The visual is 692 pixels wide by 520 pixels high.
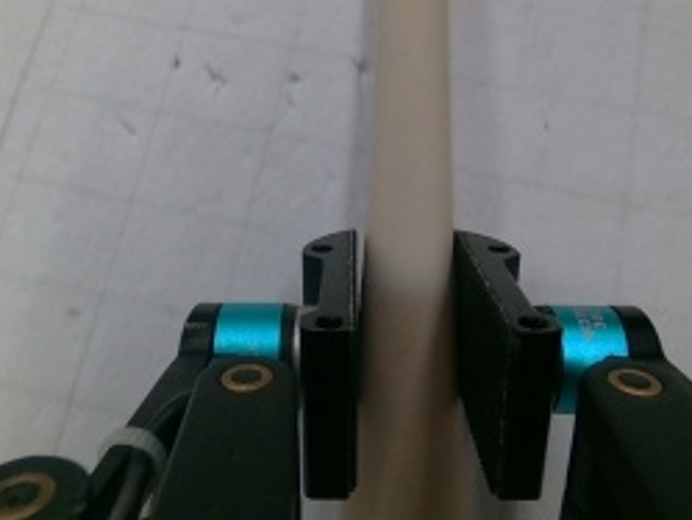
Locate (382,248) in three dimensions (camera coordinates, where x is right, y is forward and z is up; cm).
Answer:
(0.6, 9.6, 0.2)

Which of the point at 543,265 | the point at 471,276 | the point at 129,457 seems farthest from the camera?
the point at 543,265

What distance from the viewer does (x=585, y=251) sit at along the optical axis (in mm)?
116

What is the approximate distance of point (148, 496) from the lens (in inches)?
2.38

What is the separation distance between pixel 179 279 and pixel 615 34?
104mm

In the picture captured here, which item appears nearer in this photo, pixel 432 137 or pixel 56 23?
pixel 432 137

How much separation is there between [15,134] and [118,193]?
2.6 centimetres

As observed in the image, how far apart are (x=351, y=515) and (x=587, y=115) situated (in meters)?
0.090

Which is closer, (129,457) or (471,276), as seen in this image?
(129,457)

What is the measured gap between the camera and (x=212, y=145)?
0.403ft

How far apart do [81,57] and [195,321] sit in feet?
0.264

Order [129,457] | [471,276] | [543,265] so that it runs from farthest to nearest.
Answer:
[543,265], [471,276], [129,457]

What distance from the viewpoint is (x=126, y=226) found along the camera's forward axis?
0.391 feet

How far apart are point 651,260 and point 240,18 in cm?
9.8

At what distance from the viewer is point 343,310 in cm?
7.5

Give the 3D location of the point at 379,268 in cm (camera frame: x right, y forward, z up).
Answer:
(0.5, 9.5, -0.1)

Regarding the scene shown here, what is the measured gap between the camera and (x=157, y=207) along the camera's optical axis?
0.120m

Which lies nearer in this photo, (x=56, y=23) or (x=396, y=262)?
(x=396, y=262)

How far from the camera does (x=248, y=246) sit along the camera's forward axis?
118mm

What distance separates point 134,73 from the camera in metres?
0.127

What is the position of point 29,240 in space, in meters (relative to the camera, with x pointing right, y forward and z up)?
(-0.063, 0.119, 0.004)

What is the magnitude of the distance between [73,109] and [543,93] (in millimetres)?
98

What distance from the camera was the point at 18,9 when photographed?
0.431 feet
